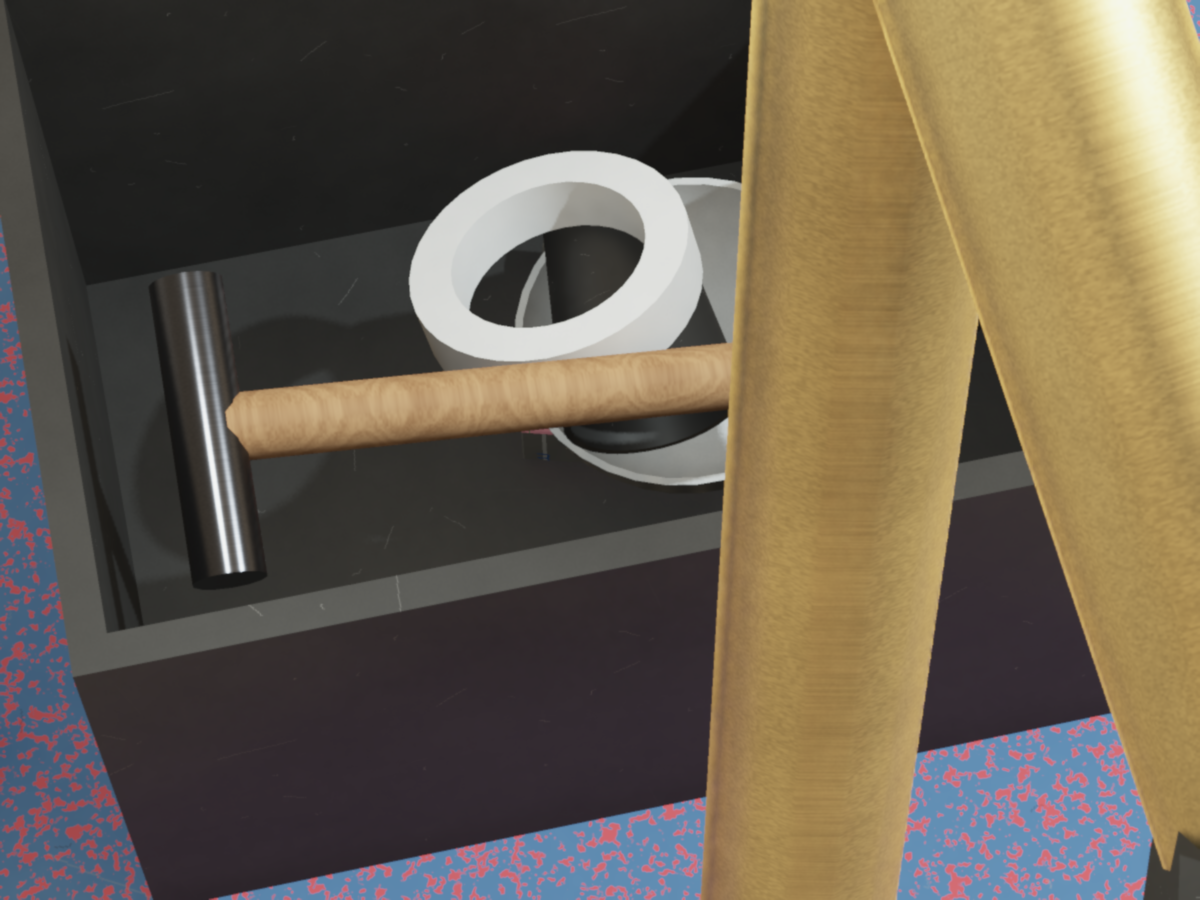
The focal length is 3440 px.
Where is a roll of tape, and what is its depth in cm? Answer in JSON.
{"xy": [544, 209], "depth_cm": 133.2}
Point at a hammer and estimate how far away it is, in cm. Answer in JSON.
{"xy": [369, 413], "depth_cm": 122.5}
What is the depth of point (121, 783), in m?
1.234
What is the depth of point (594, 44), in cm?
140.0
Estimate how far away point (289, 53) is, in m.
1.361
